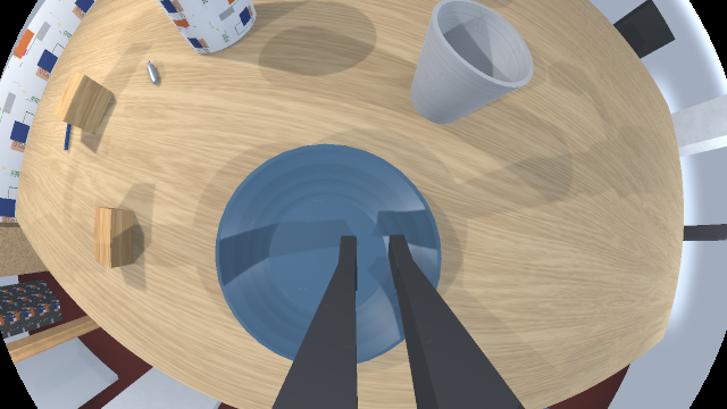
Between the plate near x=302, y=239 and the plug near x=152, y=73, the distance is 234 mm.
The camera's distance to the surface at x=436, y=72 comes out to 119 mm.
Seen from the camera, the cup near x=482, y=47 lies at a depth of 133 mm.
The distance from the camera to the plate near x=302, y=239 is 161 mm.
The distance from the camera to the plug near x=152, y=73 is 150 mm.
